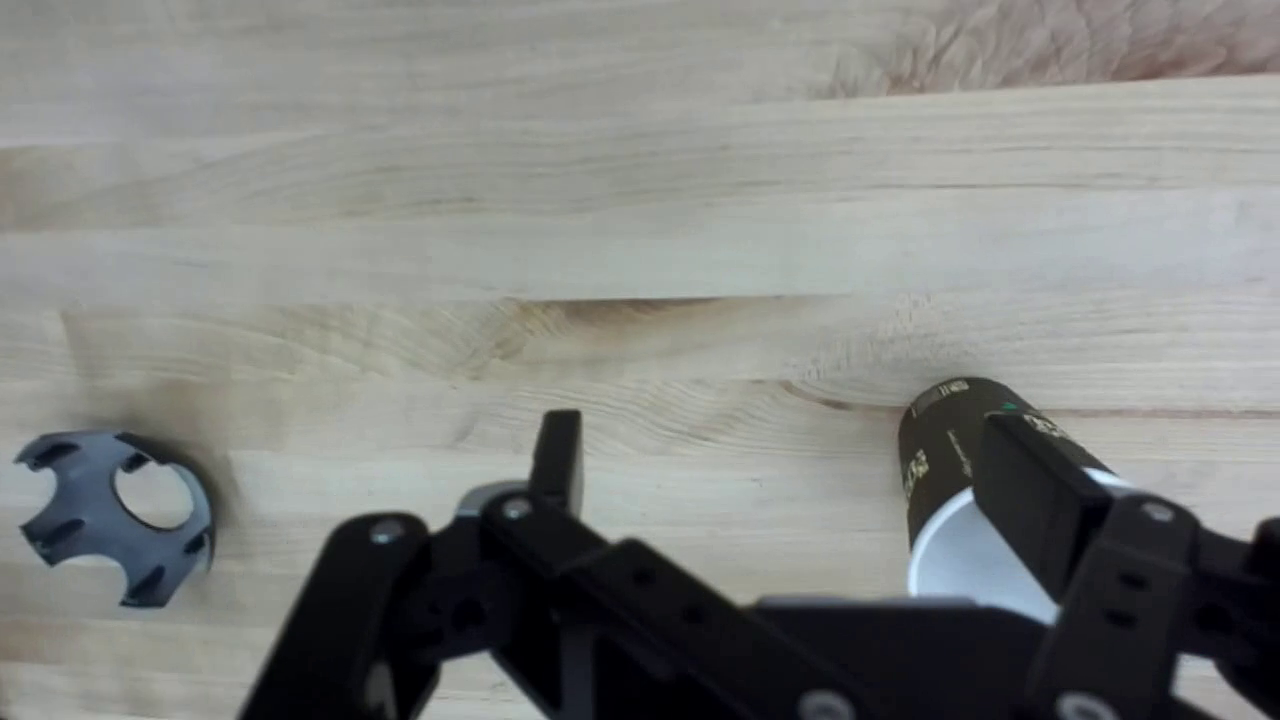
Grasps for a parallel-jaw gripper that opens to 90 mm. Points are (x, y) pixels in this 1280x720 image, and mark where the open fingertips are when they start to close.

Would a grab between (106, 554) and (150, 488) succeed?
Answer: Yes

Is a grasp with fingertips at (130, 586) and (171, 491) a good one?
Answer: Yes

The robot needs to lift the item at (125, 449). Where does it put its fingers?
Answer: [[125, 393], [178, 490]]

